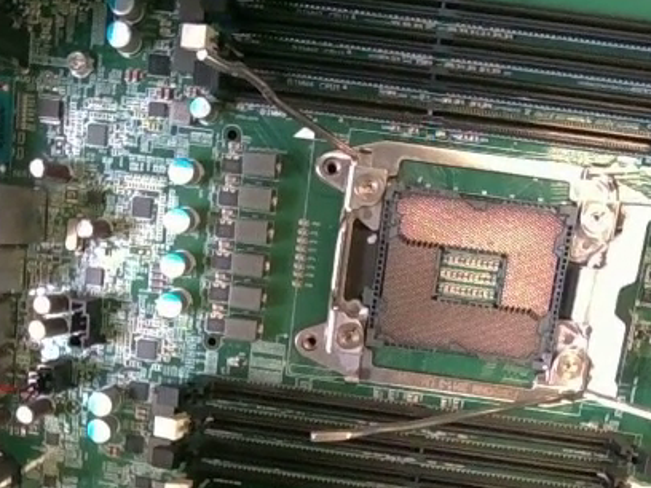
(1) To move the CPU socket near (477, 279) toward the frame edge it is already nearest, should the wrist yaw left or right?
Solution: Left
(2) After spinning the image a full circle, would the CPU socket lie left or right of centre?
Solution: Right
